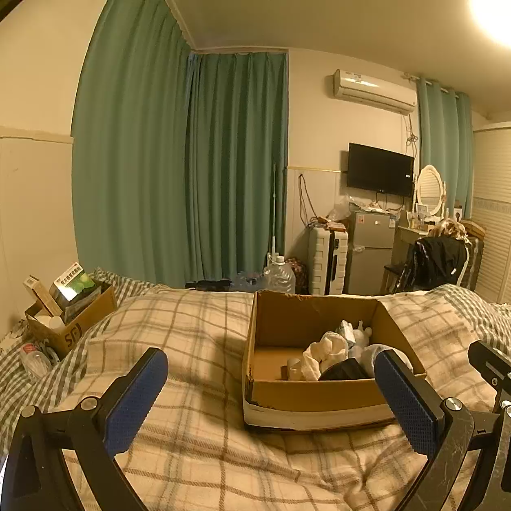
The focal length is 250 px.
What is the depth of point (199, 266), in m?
2.395
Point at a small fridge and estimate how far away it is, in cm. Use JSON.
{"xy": [372, 233], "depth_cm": 196.4}
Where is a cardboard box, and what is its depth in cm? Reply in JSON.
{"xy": [285, 323], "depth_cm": 41.5}
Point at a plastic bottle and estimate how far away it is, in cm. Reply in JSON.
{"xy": [279, 275], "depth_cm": 180.3}
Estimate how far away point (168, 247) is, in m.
1.765
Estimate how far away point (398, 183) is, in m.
2.131
